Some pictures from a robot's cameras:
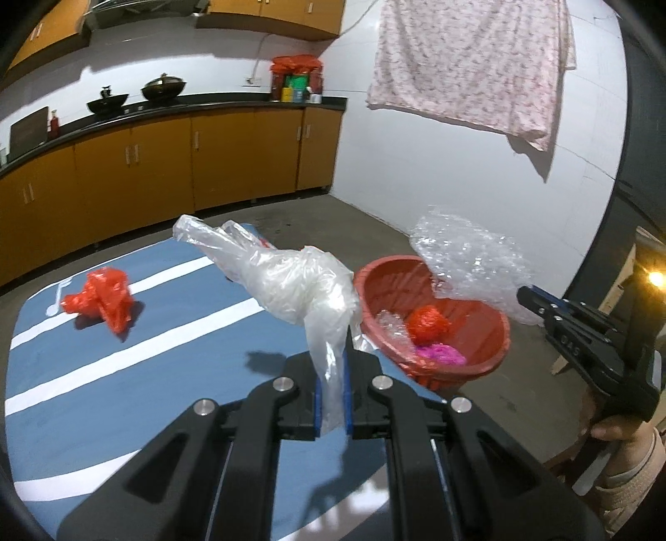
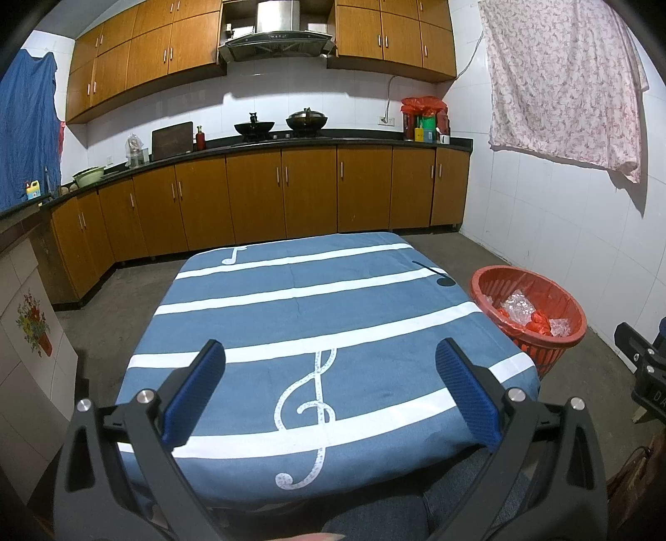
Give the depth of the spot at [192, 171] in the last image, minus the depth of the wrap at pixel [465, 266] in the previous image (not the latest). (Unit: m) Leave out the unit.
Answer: 1.252
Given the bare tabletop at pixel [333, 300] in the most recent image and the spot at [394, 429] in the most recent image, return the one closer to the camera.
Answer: spot at [394, 429] in the most recent image
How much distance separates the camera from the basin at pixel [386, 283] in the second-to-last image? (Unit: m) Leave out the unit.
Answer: 0.491
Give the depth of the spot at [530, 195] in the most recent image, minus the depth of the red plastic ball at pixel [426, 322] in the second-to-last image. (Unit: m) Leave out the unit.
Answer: 0.802
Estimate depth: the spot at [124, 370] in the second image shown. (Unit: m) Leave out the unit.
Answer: 0.799
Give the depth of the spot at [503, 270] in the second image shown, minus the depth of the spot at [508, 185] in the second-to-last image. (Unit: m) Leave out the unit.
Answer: -0.552
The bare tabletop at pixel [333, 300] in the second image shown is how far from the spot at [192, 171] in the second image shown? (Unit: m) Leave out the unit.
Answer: 1.576
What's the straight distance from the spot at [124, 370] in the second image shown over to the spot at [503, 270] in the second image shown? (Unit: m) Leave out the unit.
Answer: 1.428
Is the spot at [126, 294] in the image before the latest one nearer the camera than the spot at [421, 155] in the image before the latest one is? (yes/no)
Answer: yes
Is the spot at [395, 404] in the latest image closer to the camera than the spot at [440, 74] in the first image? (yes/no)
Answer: yes
